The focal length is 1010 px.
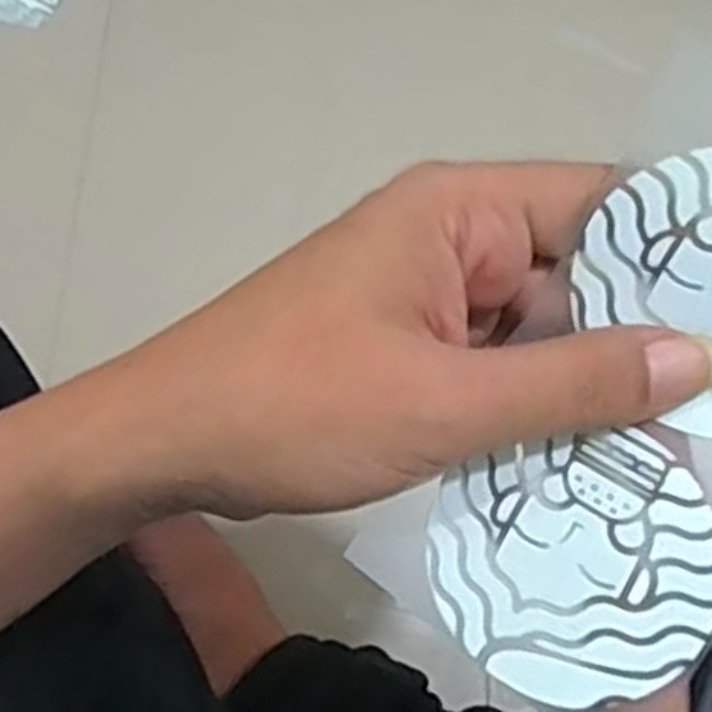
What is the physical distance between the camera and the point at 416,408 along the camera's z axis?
0.228m

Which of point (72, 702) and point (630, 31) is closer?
point (72, 702)

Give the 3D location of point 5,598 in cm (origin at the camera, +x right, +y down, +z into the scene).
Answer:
(-9.7, 6.7, 27.9)

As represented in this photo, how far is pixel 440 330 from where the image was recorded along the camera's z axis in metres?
0.241

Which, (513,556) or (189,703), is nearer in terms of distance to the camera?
(513,556)

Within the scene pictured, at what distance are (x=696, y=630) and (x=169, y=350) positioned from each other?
138 mm

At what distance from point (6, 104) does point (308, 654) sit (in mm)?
396

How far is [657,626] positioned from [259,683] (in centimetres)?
32.3

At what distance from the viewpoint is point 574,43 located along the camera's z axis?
629mm

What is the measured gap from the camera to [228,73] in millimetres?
649

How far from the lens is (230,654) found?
0.517 metres

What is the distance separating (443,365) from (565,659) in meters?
0.078

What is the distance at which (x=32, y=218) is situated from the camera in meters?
0.631

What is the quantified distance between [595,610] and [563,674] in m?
0.017

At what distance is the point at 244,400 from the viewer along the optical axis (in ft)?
0.753

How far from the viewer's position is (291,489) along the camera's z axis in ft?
0.769

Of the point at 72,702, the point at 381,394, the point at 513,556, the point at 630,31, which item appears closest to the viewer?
the point at 381,394

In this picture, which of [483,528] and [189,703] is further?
[189,703]

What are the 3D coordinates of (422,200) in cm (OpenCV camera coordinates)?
(1.5, -3.7, 23.8)

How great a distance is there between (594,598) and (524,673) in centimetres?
2.5

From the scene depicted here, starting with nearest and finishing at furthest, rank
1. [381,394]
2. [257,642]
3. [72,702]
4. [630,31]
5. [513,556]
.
[381,394] < [513,556] < [72,702] < [257,642] < [630,31]

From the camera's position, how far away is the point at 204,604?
0.513 metres

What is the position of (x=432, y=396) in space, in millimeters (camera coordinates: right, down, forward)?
(17, 9, 228)
